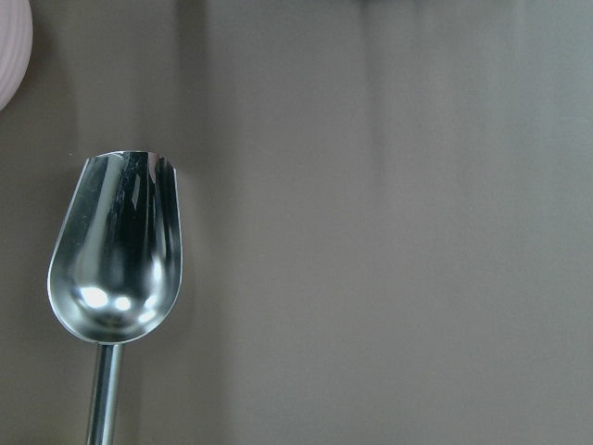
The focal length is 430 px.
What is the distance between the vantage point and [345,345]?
0.36 metres

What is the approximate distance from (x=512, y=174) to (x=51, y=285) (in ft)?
1.21

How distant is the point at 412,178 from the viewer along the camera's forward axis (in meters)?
0.35

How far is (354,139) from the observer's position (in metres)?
0.35

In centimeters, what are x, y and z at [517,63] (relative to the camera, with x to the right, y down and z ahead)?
(17.8, -12.8, 34.7)

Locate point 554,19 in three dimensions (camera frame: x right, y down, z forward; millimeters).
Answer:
(208, -164, 345)

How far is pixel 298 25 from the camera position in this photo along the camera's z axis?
1.131 ft

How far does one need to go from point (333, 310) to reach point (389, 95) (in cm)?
18.2

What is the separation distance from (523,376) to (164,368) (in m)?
0.30

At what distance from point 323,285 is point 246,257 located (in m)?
0.07

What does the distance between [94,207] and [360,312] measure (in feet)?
0.74

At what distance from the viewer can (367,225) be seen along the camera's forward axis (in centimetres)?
35.4

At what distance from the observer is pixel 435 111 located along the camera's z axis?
0.35 m

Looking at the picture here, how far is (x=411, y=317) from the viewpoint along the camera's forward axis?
0.36m

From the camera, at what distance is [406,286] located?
357 millimetres

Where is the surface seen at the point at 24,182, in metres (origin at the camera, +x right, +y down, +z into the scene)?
(-0.223, -0.032, 0.350)

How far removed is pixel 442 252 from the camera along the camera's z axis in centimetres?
35.5

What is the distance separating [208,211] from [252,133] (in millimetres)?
74
